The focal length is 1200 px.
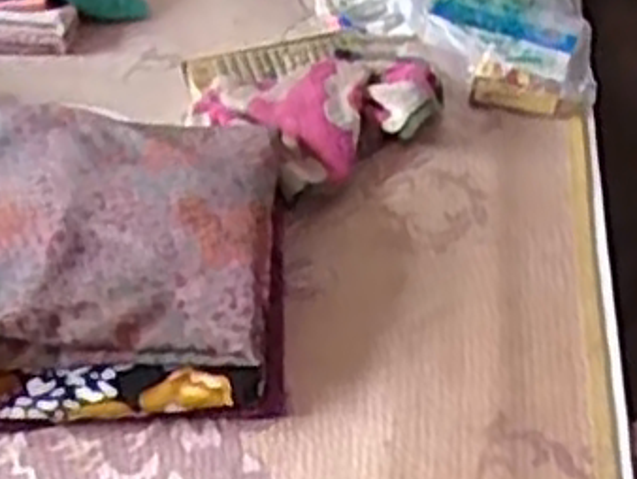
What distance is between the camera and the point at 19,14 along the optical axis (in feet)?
3.826

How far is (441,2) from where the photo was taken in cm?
107.3

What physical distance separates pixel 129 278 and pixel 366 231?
21.0 cm

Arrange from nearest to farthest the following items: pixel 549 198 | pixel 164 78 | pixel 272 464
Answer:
pixel 272 464 < pixel 549 198 < pixel 164 78

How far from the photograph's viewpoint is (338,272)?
35.91 inches

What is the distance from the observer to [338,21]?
117.3 centimetres

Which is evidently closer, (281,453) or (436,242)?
(281,453)

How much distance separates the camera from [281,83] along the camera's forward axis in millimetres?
1052

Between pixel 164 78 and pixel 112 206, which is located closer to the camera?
pixel 112 206

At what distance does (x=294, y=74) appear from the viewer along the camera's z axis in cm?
106.6

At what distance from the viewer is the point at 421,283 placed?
2.926 ft

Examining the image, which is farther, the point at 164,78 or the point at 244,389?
the point at 164,78

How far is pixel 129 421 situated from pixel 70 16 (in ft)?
1.714

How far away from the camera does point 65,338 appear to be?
2.602 feet

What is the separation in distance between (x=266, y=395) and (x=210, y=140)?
0.825 feet

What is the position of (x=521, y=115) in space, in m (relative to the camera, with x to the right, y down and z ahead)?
(0.183, -0.111, 1.072)

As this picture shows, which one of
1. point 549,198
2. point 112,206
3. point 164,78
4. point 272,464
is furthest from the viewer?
point 164,78

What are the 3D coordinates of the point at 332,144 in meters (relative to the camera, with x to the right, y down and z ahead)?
(0.012, -0.079, 0.992)

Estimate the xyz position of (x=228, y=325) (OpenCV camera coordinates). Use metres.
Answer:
(-0.059, 0.057, 0.801)

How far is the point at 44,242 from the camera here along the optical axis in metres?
0.842

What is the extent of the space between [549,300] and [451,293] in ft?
0.239

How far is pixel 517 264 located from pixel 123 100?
41.8 centimetres

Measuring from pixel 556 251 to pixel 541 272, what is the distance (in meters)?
0.027
